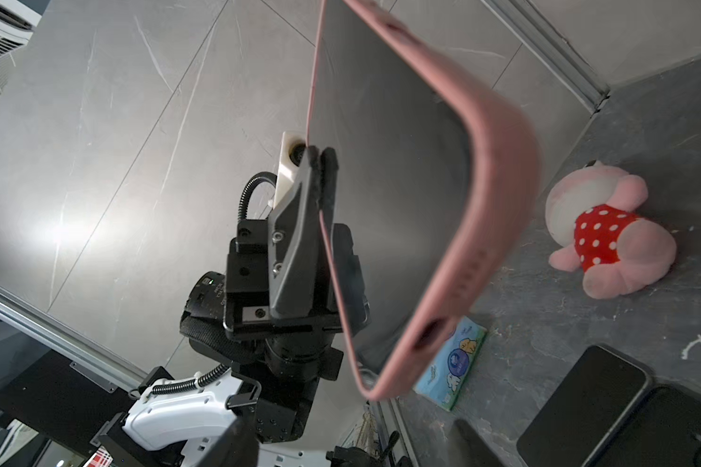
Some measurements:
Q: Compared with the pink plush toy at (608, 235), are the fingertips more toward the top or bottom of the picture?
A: bottom
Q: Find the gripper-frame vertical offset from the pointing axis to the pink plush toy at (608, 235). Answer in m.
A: 0.053 m down
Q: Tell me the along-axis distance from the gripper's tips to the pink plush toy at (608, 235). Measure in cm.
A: 25.9 cm
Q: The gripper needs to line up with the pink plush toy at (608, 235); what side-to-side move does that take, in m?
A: 0.279 m to the right
